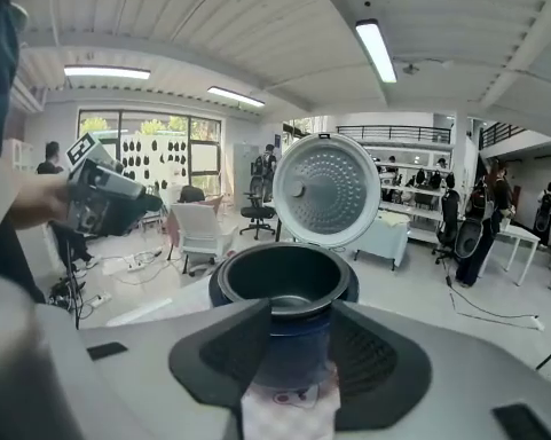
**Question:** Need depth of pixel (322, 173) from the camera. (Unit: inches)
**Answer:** Approx. 14 inches

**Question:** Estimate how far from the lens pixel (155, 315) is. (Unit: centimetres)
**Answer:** Approx. 37 centimetres

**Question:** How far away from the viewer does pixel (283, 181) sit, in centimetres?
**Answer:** Approx. 41 centimetres

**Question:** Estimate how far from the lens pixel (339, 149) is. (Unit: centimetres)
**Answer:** Approx. 32 centimetres

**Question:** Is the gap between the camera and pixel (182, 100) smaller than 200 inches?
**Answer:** Yes

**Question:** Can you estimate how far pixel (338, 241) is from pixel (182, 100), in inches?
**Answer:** Approx. 177 inches

